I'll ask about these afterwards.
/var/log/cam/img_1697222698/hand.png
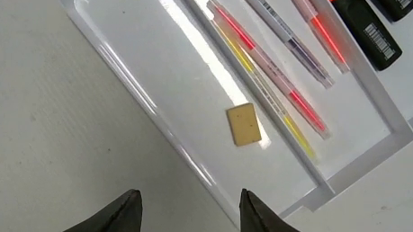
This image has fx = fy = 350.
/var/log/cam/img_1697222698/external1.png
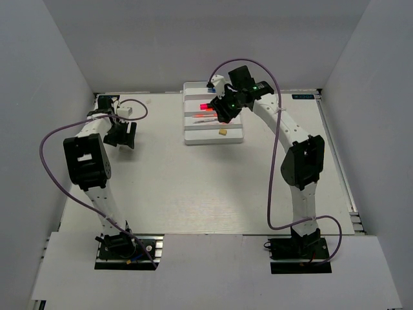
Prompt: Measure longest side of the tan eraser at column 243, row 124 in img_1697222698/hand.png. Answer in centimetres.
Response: 3.4

